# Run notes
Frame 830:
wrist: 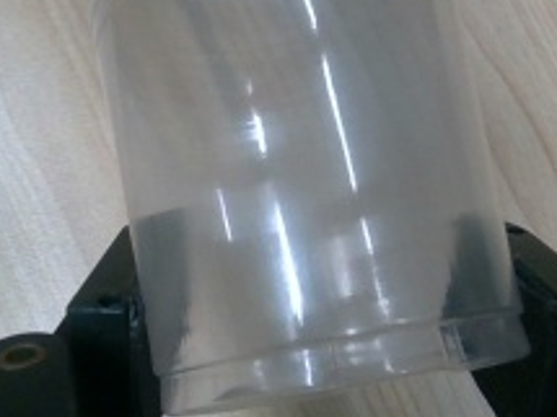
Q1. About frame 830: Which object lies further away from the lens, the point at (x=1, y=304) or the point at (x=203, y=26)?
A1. The point at (x=1, y=304).

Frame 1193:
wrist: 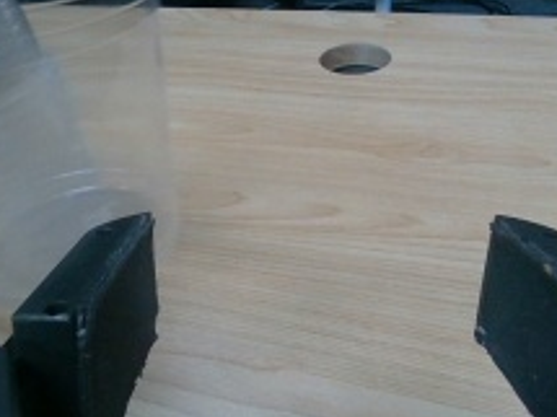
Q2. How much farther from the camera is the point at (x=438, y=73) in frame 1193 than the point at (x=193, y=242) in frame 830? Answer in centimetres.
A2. 30.0 cm.

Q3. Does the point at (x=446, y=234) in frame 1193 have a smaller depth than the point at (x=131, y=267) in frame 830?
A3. No.

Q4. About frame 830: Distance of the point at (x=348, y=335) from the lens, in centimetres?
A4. 7.1 cm.

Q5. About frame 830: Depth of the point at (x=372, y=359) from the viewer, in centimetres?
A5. 7.1 cm.

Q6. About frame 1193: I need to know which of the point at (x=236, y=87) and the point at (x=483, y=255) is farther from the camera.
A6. The point at (x=236, y=87).

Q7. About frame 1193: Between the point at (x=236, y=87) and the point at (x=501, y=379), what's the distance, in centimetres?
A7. 25.9 cm.

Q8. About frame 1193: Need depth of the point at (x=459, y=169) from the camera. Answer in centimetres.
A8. 29.3 cm.

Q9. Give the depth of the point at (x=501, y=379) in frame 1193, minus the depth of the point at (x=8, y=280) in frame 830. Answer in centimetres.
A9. 4.1 cm.

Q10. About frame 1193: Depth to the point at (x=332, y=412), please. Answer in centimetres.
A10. 19.2 cm.

